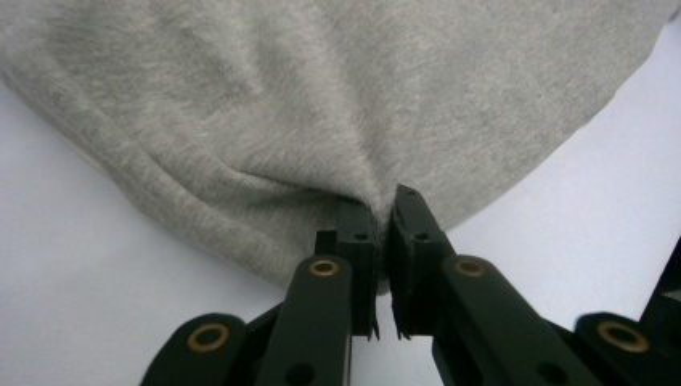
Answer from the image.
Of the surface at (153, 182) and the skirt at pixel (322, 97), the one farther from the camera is the skirt at pixel (322, 97).
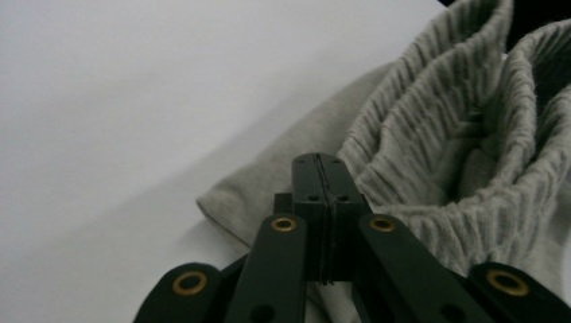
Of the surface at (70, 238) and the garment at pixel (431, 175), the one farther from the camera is the garment at pixel (431, 175).
